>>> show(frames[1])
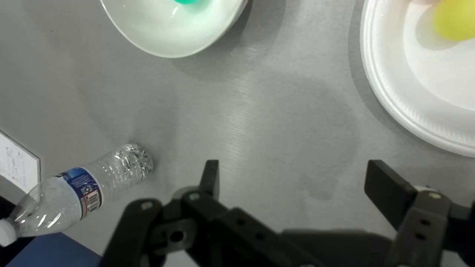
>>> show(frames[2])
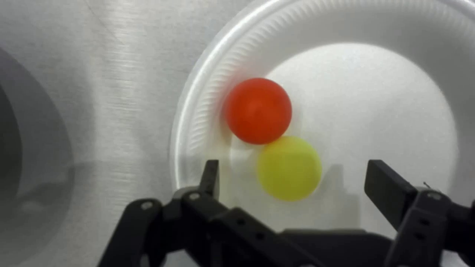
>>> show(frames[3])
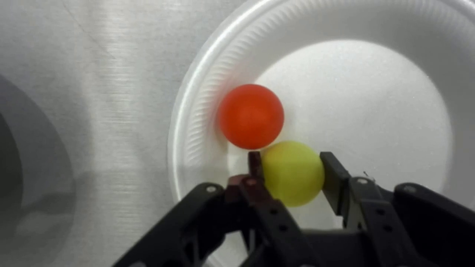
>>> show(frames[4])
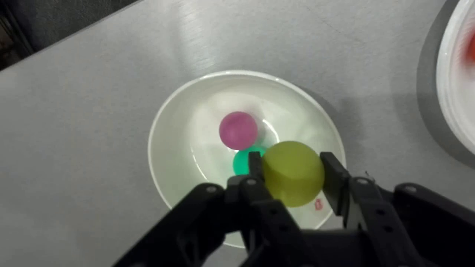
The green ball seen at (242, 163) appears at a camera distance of eleven inches.
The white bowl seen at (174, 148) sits eleven inches from the camera.
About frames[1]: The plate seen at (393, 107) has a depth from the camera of ten inches.
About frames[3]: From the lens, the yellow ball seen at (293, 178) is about six inches away.
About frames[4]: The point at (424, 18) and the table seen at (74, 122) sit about sixteen inches from each other.
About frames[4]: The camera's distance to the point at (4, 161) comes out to sixteen inches.
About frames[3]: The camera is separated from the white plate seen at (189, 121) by six inches.
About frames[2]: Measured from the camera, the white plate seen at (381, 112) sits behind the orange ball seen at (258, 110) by one inch.
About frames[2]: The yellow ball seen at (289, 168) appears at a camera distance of seven inches.
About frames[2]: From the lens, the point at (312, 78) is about seven inches away.
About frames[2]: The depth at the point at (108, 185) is eight inches.
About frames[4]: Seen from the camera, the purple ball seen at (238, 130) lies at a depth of eleven inches.
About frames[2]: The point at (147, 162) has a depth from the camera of eight inches.
